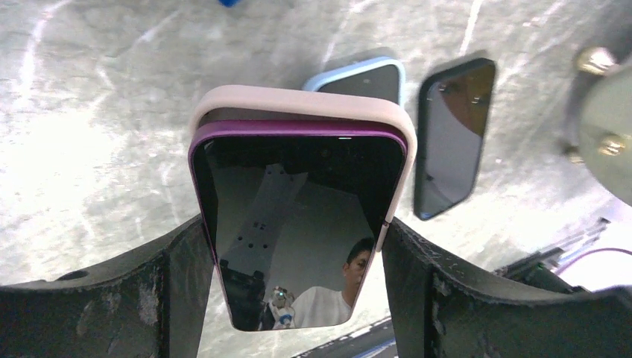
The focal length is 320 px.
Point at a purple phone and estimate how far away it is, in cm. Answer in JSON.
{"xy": [296, 178], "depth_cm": 10.7}
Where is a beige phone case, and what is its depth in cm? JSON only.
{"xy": [231, 102], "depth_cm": 9.5}
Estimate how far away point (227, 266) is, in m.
0.13
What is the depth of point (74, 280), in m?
0.07
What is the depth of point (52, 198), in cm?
16.9
